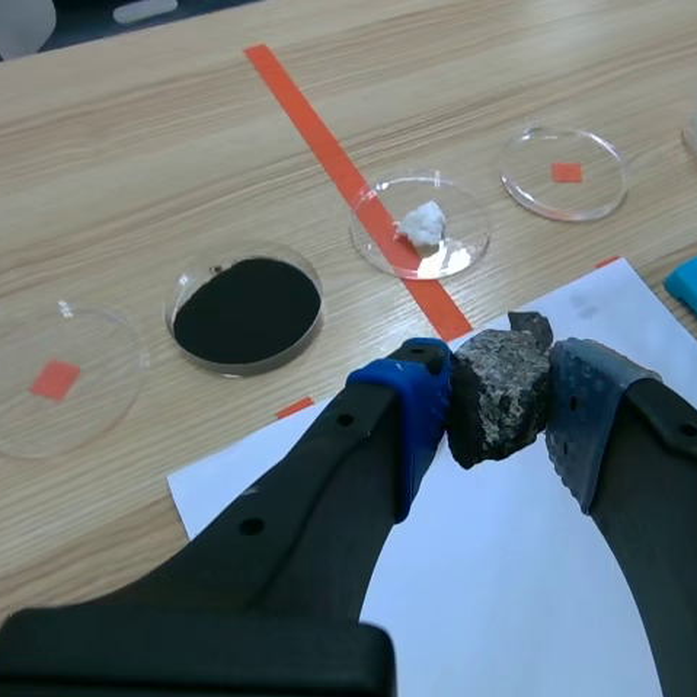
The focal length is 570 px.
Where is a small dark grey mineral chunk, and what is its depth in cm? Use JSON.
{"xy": [498, 411], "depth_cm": 13.2}
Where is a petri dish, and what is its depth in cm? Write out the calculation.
Position in the image: (563, 173)
Endpoints: (501, 173), (624, 173)
Size in pixels = 624 − 501 = 123 px
Actual size ≈ 8.8 cm
Distance = focal length × actual size ÷ size in pixels = 570 × 8.8 ÷ 123 = 40.8 cm
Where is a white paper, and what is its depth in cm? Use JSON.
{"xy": [498, 592], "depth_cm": 25.4}
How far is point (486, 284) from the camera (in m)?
0.342
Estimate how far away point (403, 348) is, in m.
0.139
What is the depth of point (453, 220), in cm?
36.6
